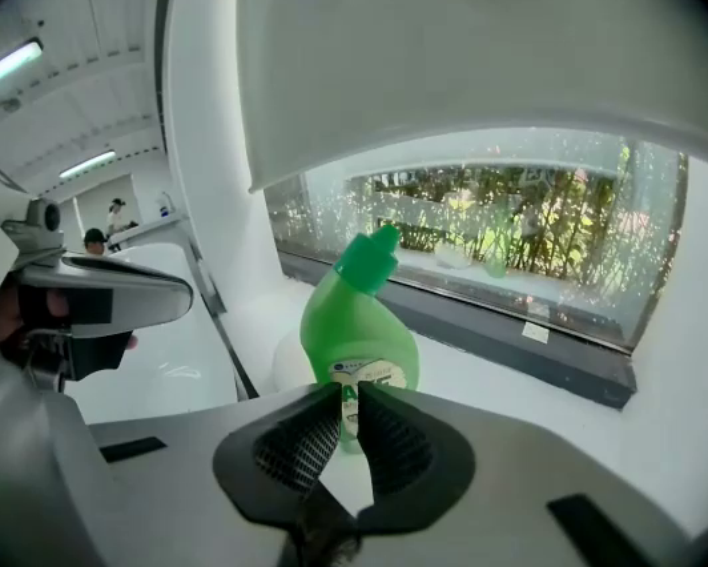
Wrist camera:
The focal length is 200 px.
> depth from camera for the surface at (491, 317)
Give it in centimeters. Just the number.
31.0
> Guess how far the cleaner bottle is from the lens. Give it in centimeters. Just the number.
11.3
